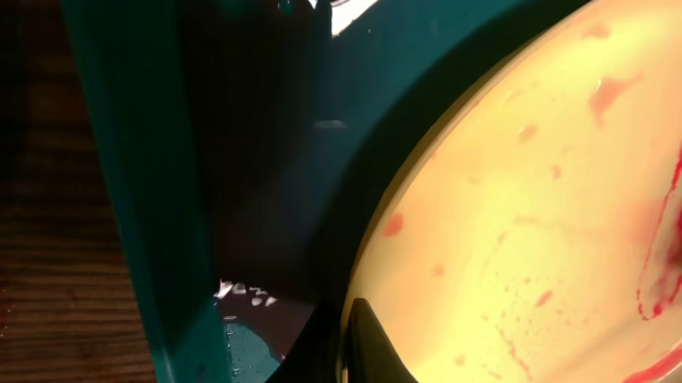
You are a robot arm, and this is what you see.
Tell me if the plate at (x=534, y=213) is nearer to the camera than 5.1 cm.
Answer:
nope
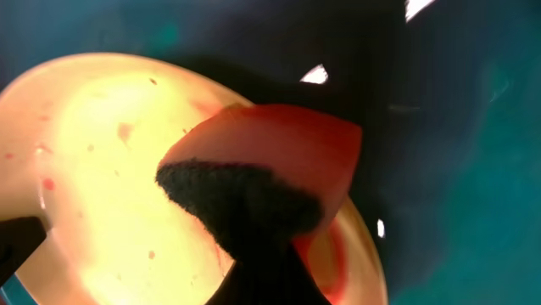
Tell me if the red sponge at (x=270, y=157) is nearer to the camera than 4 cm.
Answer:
nope
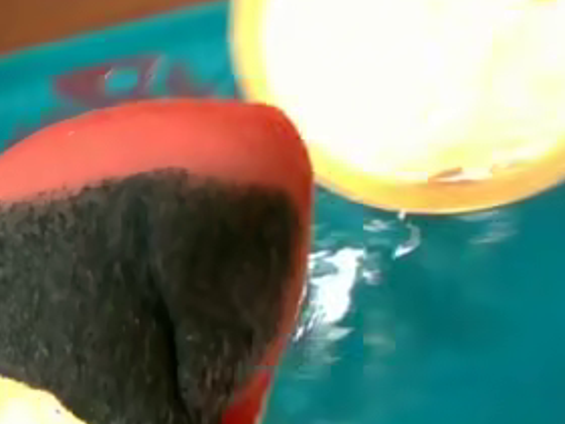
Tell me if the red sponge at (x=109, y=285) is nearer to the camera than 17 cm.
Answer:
yep
